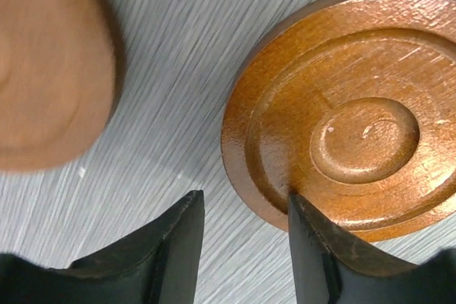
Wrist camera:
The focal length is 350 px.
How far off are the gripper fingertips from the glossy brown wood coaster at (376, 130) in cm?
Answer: 6.0 centimeters
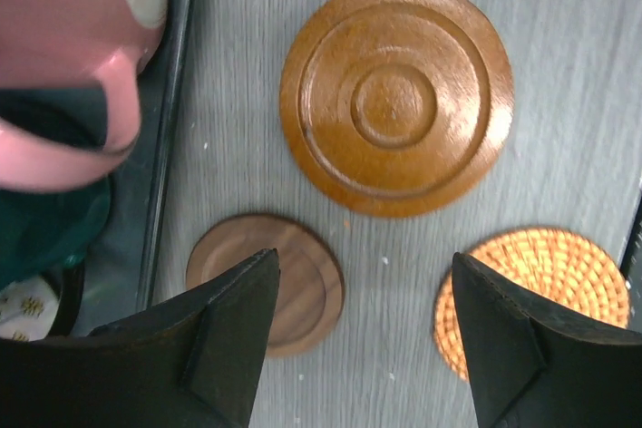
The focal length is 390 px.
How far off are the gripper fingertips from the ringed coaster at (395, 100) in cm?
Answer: 8.2 centimeters
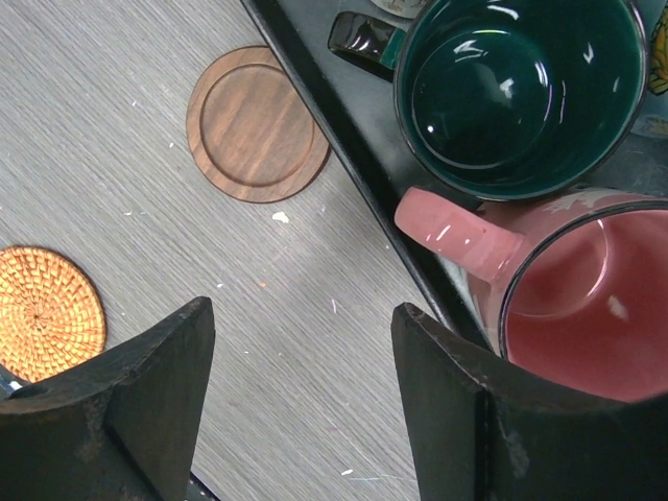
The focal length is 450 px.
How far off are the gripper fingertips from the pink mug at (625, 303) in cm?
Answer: 17.9 centimeters
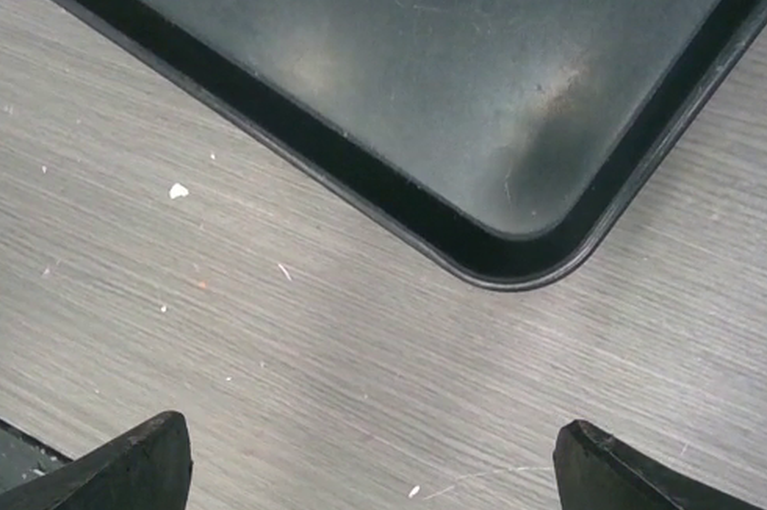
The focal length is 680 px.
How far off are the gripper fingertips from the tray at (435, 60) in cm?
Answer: 17.4 centimeters
